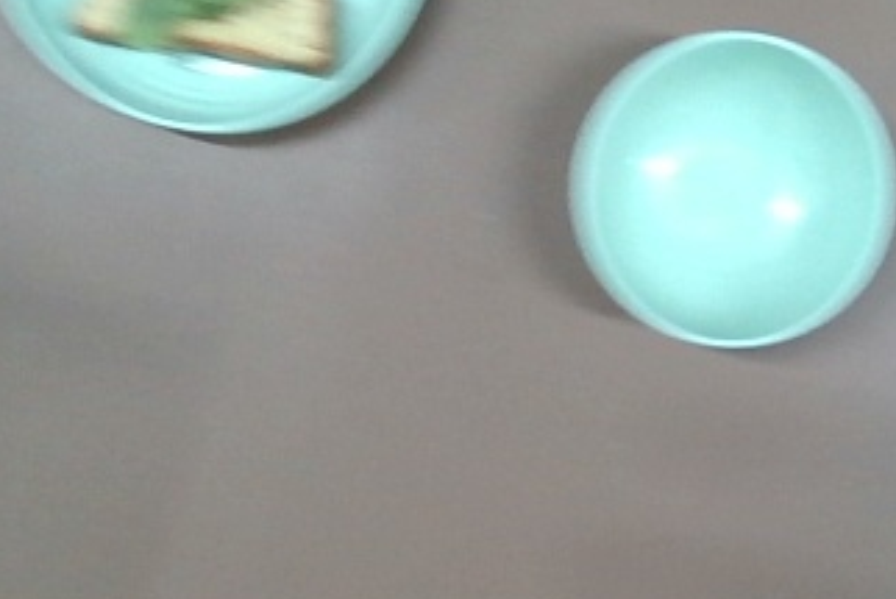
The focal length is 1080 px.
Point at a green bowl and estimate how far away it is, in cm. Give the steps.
Position in the image: (736, 188)
Endpoints: (707, 346), (760, 33)
Apparent span = sqrt((760 - 707)^2 + (346 - 33)^2) = 317 px
Physical span ≈ 13.7 cm
Depth = focal length * physical span / apparent span = 1080 * 13.7 / 317 = 46.7 cm
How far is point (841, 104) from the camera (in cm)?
46.9
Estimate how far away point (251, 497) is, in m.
0.525
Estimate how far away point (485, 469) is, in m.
0.528
